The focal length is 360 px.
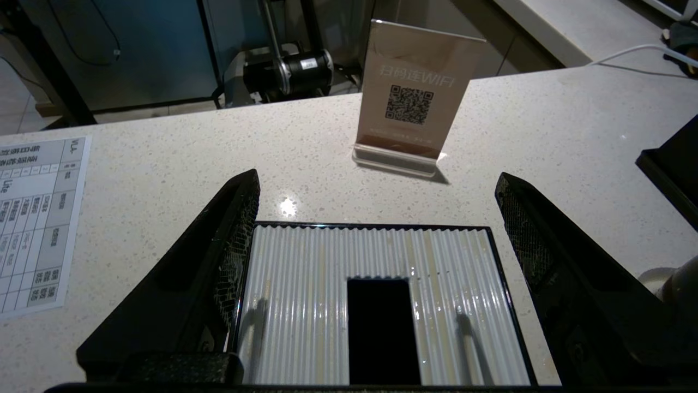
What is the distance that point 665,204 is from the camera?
42.3 cm

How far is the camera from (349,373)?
14.9 centimetres

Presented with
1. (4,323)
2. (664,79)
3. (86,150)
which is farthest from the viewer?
(664,79)

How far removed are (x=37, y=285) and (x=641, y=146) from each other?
2.304ft

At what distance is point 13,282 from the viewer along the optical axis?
296 millimetres

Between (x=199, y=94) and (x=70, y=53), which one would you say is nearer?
(x=70, y=53)

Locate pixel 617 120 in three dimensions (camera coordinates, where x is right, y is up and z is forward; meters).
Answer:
(0.385, 0.120, 0.510)

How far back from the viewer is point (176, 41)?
58.30 inches

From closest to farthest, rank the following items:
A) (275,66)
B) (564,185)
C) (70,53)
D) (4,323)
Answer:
(4,323) → (564,185) → (275,66) → (70,53)

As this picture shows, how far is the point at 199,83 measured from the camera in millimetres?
1655

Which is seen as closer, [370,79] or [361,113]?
[370,79]

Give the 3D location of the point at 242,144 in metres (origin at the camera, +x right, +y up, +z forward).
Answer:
(-0.129, 0.069, 0.422)

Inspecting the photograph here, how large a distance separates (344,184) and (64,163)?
305 millimetres

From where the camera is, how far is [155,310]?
0.071m

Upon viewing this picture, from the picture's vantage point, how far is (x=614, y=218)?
40.5 cm

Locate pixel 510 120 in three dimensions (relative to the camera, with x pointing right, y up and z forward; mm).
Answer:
(220, 114, 491)

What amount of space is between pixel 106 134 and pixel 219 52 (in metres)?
1.329

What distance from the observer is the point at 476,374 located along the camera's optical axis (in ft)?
0.493

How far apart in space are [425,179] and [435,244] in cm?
23.7

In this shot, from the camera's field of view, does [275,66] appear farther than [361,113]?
Yes

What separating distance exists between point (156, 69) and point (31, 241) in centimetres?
147.8

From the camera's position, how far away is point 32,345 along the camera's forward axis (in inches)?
10.59

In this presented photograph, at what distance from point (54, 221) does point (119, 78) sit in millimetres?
1497
